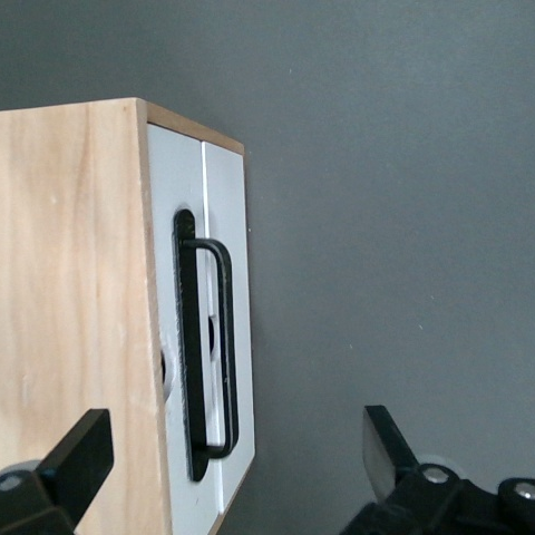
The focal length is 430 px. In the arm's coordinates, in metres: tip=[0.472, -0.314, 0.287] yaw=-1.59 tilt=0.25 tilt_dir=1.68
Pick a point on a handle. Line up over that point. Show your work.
Handle: at (227, 359)
Spot straight below the gripper: (327, 297)
Error right in the image ≈ -0.053 m
Error up in the image ≈ -0.017 m
Image right, in the arm's axes = (cos(yaw), sin(yaw)) = (cos(-1.59), sin(-1.59)) = (-0.019, -1.000)
Image up, in the arm's axes = (-sin(yaw), cos(yaw)) = (1.000, -0.019)
Move = error right * image right + error up * image up = -0.053 * (-0.019, -1.000) + (-0.017) * (1.000, -0.019) = (-0.016, 0.053) m
Target = tip + move = (0.472, -0.314) + (-0.016, 0.053) = (0.456, -0.261) m
Length of the move = sqrt((-0.016)^2 + 0.053^2) = 0.055 m
Lined up before moving (within 0.02 m)? 0.055 >= 0.02, so no
